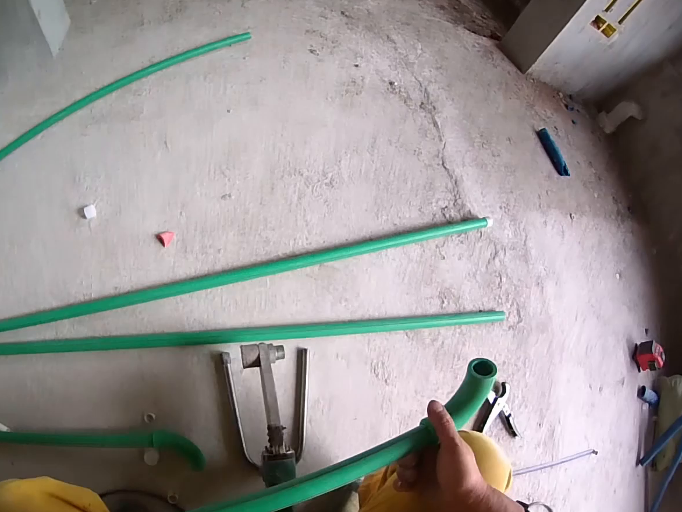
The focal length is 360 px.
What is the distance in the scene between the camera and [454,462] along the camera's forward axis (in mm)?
308

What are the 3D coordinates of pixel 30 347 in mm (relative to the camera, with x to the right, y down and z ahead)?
(-630, 171, 510)

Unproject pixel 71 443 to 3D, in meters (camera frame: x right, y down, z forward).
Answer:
(-0.522, 0.362, 0.484)

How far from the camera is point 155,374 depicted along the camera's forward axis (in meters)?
0.581

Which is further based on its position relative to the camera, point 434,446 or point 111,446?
point 111,446

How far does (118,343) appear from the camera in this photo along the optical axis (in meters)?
0.582

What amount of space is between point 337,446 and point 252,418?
181mm

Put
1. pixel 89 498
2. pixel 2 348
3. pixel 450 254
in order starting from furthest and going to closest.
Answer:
pixel 450 254 > pixel 2 348 > pixel 89 498

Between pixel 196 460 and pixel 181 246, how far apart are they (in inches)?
16.76

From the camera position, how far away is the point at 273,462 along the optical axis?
1.545 ft

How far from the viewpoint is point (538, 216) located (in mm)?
980

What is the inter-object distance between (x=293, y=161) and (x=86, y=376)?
645 mm

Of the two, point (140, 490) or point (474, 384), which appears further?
point (140, 490)

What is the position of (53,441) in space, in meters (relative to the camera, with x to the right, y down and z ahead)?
(-0.568, 0.364, 0.472)

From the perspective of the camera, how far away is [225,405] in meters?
0.600

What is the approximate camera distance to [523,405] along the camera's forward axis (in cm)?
77.6

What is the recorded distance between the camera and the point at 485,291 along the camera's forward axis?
839 millimetres

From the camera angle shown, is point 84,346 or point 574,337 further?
point 574,337

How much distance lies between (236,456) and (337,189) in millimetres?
604

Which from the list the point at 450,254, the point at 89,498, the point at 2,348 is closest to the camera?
the point at 89,498

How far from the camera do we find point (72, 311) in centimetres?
58.1

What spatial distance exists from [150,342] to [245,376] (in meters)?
0.199

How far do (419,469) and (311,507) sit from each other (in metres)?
0.354
